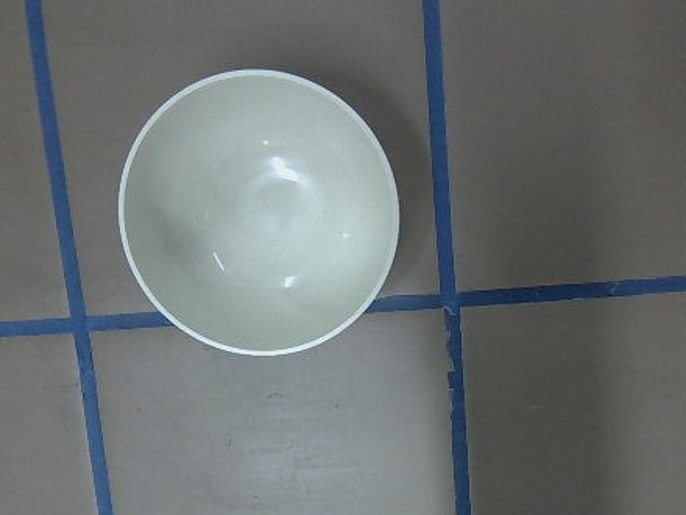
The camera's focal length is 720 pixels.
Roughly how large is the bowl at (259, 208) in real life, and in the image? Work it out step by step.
Real span ~ 15.6 cm
Edge pixels: (258, 71), (258, 353)
Span in the image = 353 - 71 = 282 px
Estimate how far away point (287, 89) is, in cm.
40.1
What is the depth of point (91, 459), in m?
0.481
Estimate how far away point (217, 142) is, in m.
0.427
